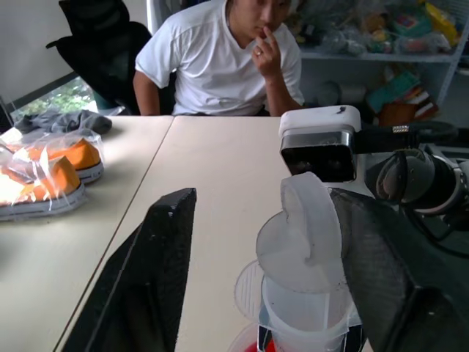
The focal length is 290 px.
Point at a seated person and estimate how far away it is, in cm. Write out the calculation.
Position in the image: (226, 59)
Edges: (136, 58), (300, 58)
Apparent span = 300 - 136 = 164 px
True span ≈ 56.6 cm
Depth = focal length · true span / apparent span = 290 · 56.6 / 164 = 100.1 cm
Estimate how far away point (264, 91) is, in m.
1.02
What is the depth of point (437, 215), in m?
0.32
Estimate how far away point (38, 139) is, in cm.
43.7
